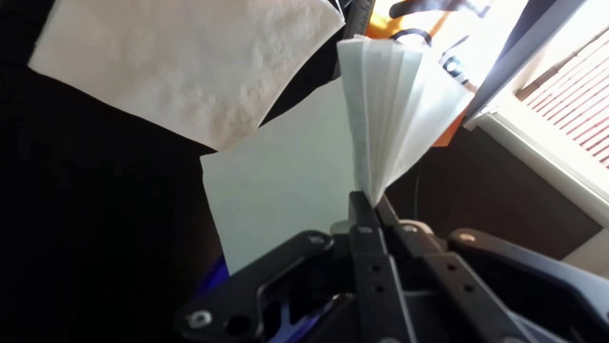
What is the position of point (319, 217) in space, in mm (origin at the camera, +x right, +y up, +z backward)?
(7, -26, -209)

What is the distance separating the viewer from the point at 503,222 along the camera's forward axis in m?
0.901

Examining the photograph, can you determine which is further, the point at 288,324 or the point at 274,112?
the point at 274,112

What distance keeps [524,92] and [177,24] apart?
99.7 centimetres

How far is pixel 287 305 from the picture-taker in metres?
0.108

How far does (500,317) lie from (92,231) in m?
0.454

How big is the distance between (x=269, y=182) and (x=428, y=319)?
14.5 centimetres

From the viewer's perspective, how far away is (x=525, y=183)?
2.878 feet

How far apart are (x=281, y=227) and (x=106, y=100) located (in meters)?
0.165

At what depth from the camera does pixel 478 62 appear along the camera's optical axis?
43.4cm

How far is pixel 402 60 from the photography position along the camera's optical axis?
168 millimetres

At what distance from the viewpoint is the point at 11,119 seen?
12.49 inches

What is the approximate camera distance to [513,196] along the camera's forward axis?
35.17 inches

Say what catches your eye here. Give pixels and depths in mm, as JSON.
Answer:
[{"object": "towel", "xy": [285, 190], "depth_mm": 214}]

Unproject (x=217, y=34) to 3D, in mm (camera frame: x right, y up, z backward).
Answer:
(-68, 105, -263)

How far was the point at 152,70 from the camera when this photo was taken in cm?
26.2

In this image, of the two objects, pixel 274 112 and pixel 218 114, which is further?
pixel 274 112

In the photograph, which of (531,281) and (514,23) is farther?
(514,23)
